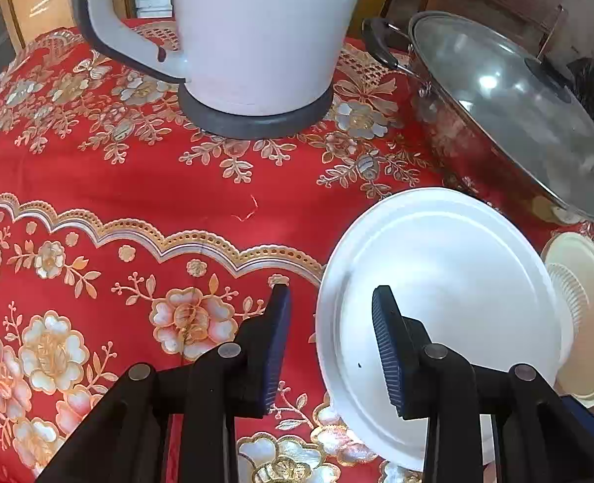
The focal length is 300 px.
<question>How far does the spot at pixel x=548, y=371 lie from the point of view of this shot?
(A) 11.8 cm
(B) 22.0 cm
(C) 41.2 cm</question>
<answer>A</answer>
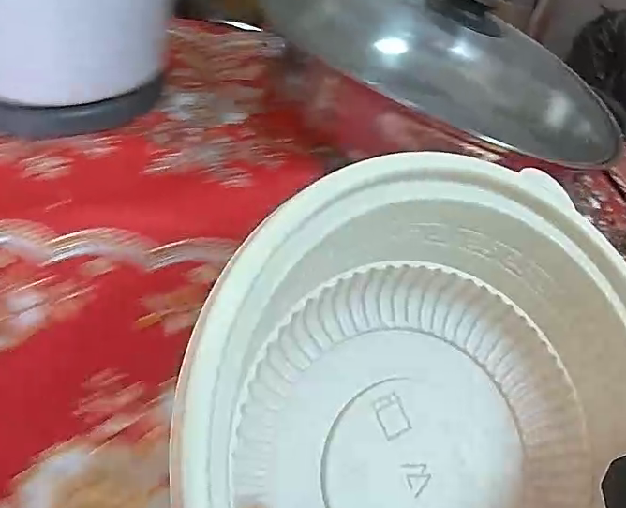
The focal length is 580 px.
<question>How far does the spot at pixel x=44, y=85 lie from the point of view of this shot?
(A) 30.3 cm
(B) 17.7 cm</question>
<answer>A</answer>
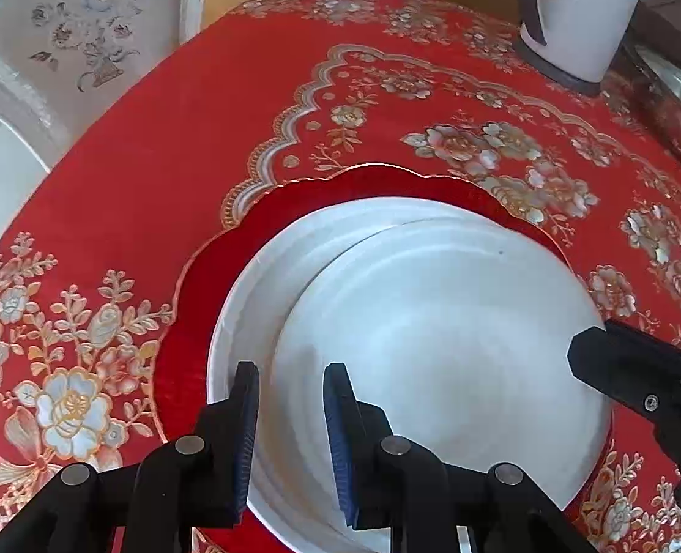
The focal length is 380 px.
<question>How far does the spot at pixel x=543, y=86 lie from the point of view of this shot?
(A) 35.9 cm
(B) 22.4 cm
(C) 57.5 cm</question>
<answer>A</answer>
